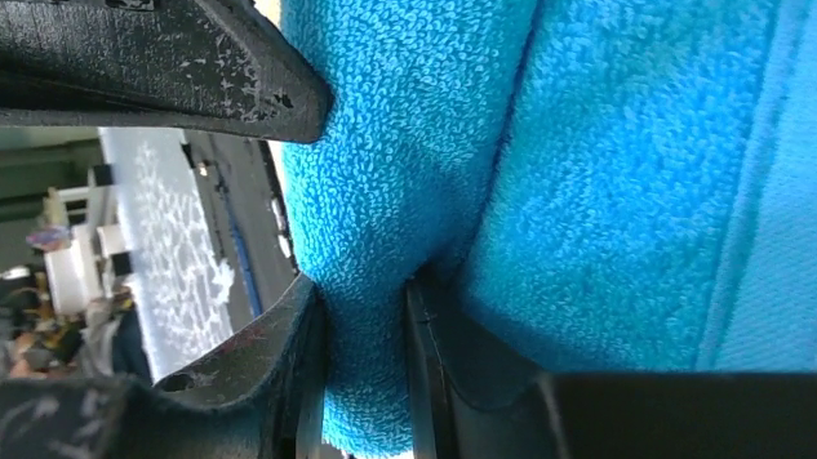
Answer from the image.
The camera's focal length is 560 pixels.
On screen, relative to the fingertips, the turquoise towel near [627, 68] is higher.
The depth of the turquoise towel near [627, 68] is 8 cm.
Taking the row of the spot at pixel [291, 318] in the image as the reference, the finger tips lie above it.
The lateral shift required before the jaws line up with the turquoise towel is 4 cm right.
